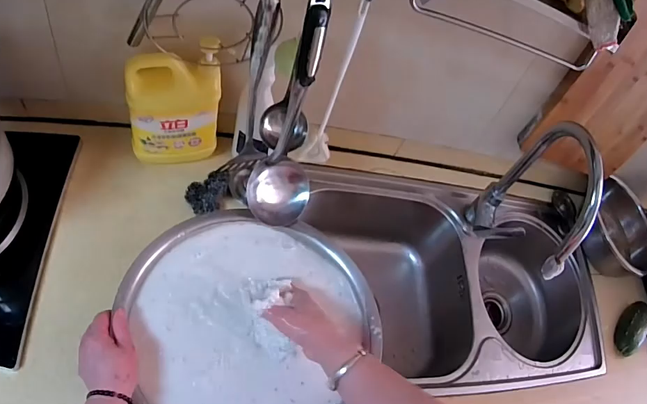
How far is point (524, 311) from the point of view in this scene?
0.973 meters

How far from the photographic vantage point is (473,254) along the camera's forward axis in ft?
2.756

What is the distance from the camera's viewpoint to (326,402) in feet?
1.664

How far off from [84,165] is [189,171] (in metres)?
0.194

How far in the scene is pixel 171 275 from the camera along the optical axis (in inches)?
20.87

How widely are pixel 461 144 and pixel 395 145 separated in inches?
5.77

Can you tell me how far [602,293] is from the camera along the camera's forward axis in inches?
34.08

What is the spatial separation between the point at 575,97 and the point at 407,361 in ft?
2.045

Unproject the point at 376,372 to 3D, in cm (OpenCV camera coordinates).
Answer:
(6.3, 17.6, 42.7)

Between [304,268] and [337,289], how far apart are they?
54mm

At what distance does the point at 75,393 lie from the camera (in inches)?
19.13

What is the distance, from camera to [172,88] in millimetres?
593

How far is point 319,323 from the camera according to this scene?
483mm

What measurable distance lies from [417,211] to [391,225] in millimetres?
63

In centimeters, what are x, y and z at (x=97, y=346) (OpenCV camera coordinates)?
(-24.4, 16.4, 41.0)

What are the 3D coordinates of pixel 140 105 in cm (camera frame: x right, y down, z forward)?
(-27.0, -14.9, 59.4)

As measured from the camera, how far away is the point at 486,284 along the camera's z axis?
1.008 meters
